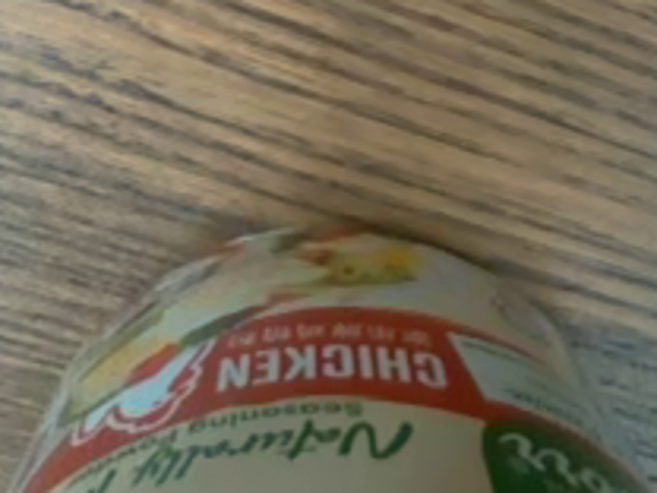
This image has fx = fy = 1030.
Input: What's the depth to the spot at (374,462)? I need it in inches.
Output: 2.9
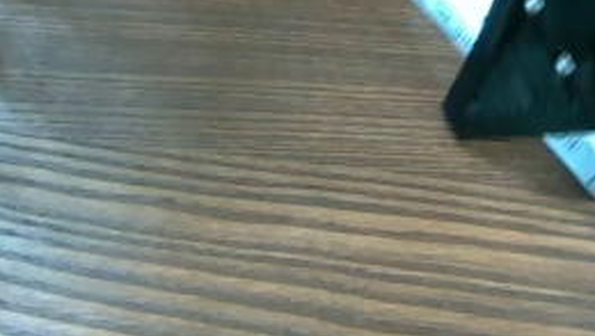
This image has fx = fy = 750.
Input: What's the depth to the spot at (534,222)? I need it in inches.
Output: 9.9
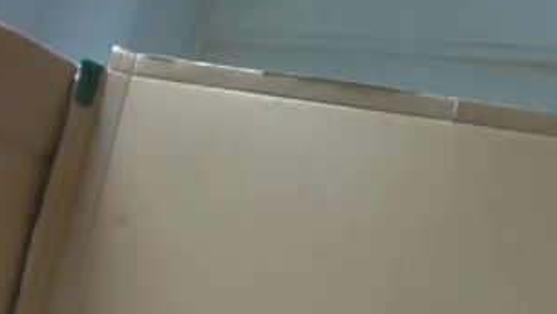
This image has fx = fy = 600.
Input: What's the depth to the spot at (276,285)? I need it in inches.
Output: 31.3
